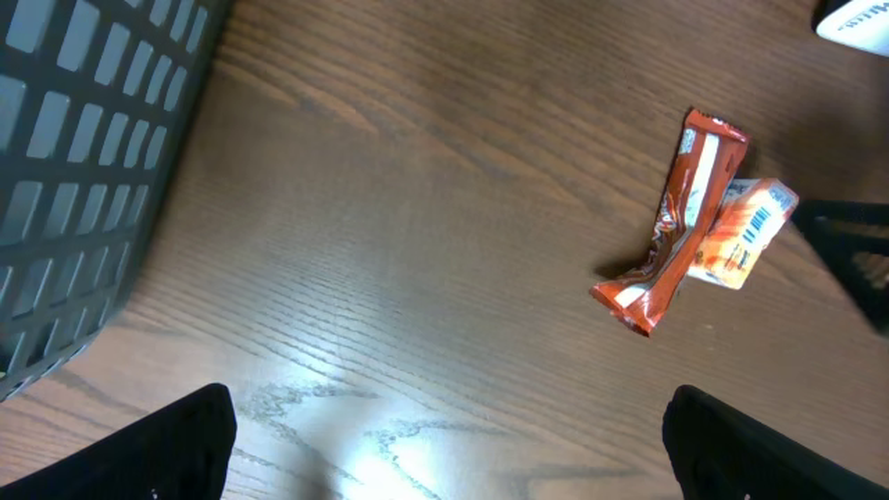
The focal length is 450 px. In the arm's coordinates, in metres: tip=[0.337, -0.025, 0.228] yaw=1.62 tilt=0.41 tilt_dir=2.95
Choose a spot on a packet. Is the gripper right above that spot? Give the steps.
Packet: at (760, 202)
Spot straight below the gripper: (412, 277)
Offset right in the image ≈ 0.227 m
Offset up in the image ≈ 0.056 m
Image right, in the arm's axes = (cos(yaw), sin(yaw)) = (cos(1.62), sin(1.62)) = (-0.049, 0.999)
Image up, in the arm's axes = (-sin(yaw), cos(yaw)) = (-0.999, -0.049)
Move = offset right × image right + offset up × image up = 0.227 × (-0.049, 0.999) + 0.056 × (-0.999, -0.049) = (-0.067, 0.224) m
Goal = tip + move = (0.337, -0.025) + (-0.067, 0.224) = (0.270, 0.199) m
Length of the move = √((-0.067)² + 0.224²) = 0.234 m
Lined up (within 0.02 m)? 0.234 ≥ 0.02, so no
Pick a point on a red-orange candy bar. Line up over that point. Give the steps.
Red-orange candy bar: at (636, 296)
Spot straight below the gripper: (412, 277)
Offset right in the image ≈ 0.154 m
Offset up in the image ≈ -0.010 m
Image right, in the arm's axes = (cos(yaw), sin(yaw)) = (cos(1.62), sin(1.62)) = (-0.049, 0.999)
Image up, in the arm's axes = (-sin(yaw), cos(yaw)) = (-0.999, -0.049)
Move = offset right × image right + offset up × image up = 0.154 × (-0.049, 0.999) + (-0.010) × (-0.999, -0.049) = (0.002, 0.154) m
Goal = tip + move = (0.337, -0.025) + (0.002, 0.154) = (0.339, 0.129) m
Length of the move = √(0.002² + 0.154²) = 0.154 m
Lined up already (within 0.02 m)? 0.154 ≥ 0.02, so no
